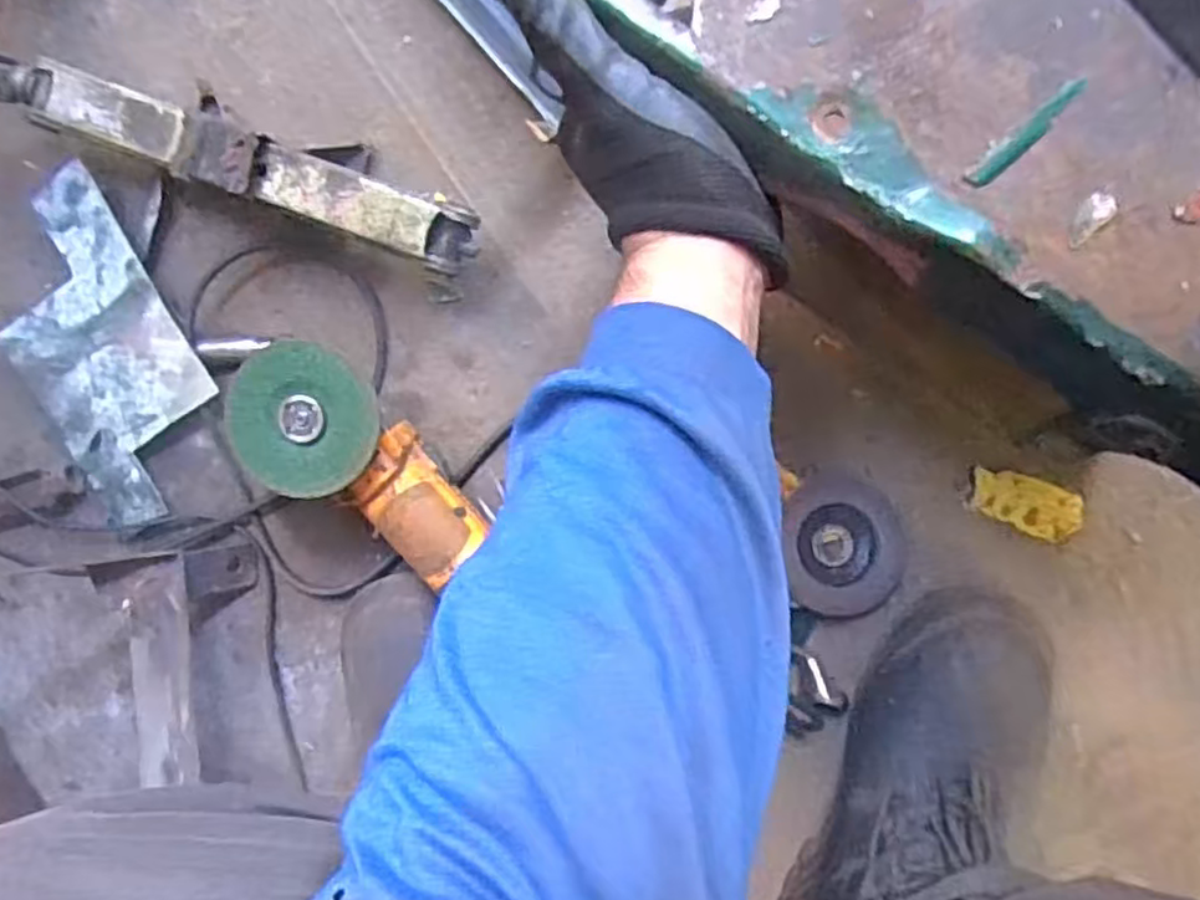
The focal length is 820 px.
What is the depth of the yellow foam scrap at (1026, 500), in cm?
54.7
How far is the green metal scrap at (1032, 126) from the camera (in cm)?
30.1
